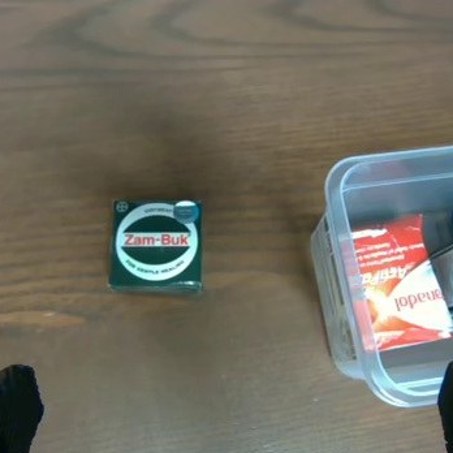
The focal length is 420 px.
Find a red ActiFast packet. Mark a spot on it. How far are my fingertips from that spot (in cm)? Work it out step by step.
Where the fingertips would meet: at (226, 384), depth ≈ 9.5 cm
Red ActiFast packet: at (406, 311), depth ≈ 26.7 cm
Ahead = object depth - fingertip depth = 26.7 - 9.5 = 17.2 cm
Right of the fingertips ≈ 11.3 cm
Down from the fingertips ≈ 1.5 cm
Total distance = √(ahead² + right² + down²) = √(17.2² + 11.3² + 1.5²) = 20.6 cm
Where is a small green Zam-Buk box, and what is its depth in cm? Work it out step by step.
Position in the image: (155, 242)
Edge pixels: (155, 201), (155, 292)
Span in pixels = 292 - 201 = 91 px
Actual span ≈ 6.4 cm
Distance = focal length × actual span / span in pixels = 420 × 6.4 / 91 = 29.5 cm
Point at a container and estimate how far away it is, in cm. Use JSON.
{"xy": [384, 186], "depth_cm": 26.7}
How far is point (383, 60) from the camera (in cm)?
37.8
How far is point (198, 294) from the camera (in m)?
0.31
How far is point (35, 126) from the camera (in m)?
0.34
